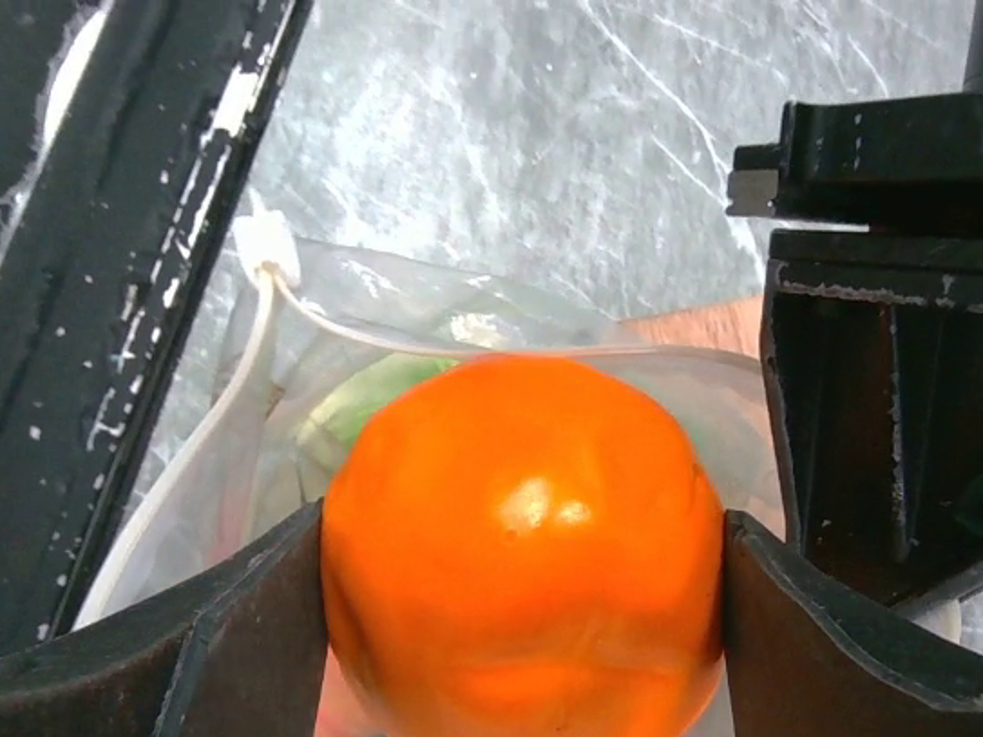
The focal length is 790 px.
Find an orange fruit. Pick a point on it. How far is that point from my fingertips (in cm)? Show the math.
Where the fingertips would meet: at (530, 530), depth ≈ 14.9 cm
Orange fruit: at (522, 507), depth ≈ 11.7 cm
Ahead = object depth - fingertip depth = 11.7 - 14.9 = -3.2 cm
Right of the fingertips ≈ 0.0 cm
Down from the fingertips ≈ -0.7 cm
Distance = sqrt(ahead^2 + right^2 + down^2) = sqrt((-3.2)^2 + 0.0^2 + (-0.7)^2) = 3.3 cm
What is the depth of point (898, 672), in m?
0.074
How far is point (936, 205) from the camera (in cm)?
11.0
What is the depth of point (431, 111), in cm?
38.8
